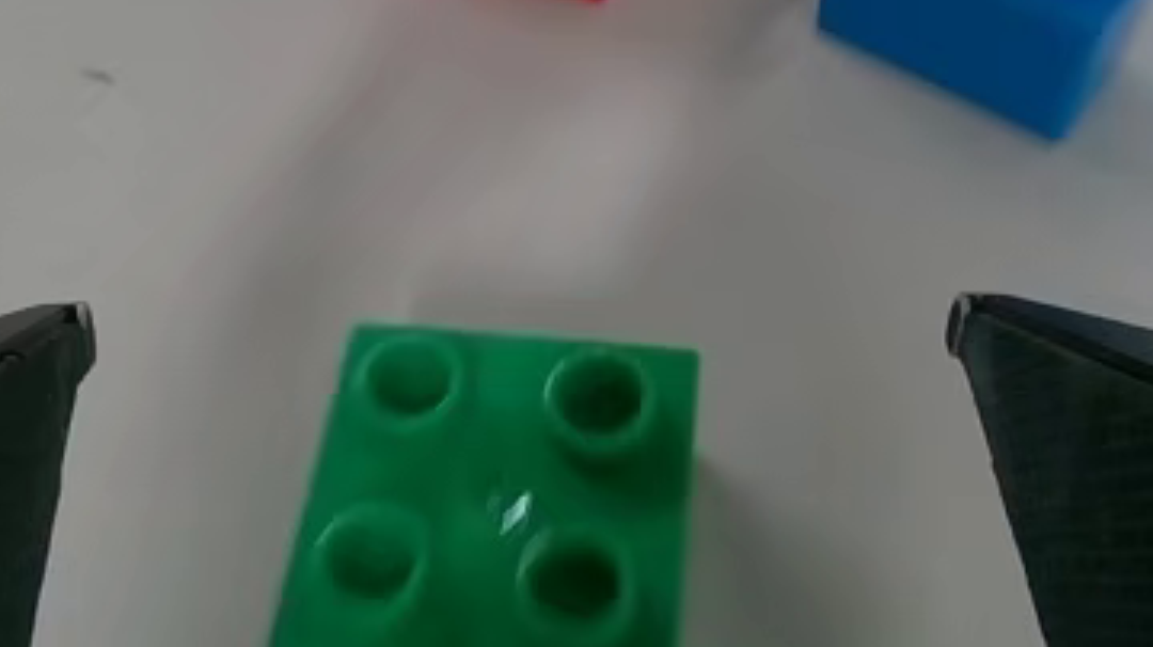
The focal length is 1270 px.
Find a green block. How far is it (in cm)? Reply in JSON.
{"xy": [488, 539], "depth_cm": 10.0}
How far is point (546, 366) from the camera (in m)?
0.107
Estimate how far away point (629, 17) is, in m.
0.161
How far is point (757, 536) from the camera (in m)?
0.116
